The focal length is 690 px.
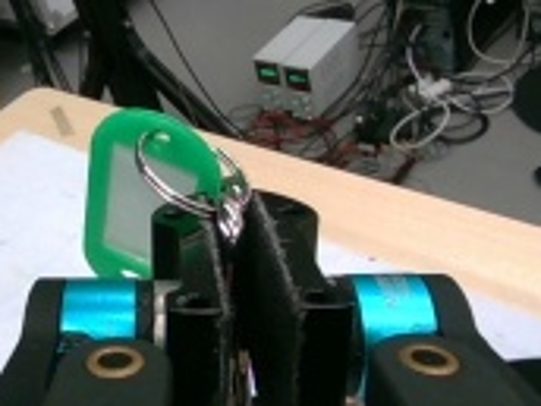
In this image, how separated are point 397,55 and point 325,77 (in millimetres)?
184

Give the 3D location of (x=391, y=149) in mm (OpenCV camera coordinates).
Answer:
(253, -114, 1541)

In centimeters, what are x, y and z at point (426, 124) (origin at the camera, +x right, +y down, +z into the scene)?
(33.1, -17.0, 157.5)

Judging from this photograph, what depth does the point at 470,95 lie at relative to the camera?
1.585m

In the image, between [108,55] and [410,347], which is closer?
[410,347]

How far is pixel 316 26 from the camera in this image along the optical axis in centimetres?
168.6

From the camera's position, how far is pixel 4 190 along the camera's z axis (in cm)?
57.9

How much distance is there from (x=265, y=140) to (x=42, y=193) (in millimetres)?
1094

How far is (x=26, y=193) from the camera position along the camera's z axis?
0.569m

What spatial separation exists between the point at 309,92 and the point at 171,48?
0.660 metres

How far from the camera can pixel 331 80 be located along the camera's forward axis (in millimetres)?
1652

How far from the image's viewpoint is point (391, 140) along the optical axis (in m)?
1.540

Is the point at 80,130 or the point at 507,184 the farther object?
the point at 507,184

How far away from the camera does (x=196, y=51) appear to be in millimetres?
2033

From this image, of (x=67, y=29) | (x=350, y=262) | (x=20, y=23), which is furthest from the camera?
(x=67, y=29)

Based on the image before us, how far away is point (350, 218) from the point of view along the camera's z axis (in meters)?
0.484

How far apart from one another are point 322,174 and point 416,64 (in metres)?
1.235
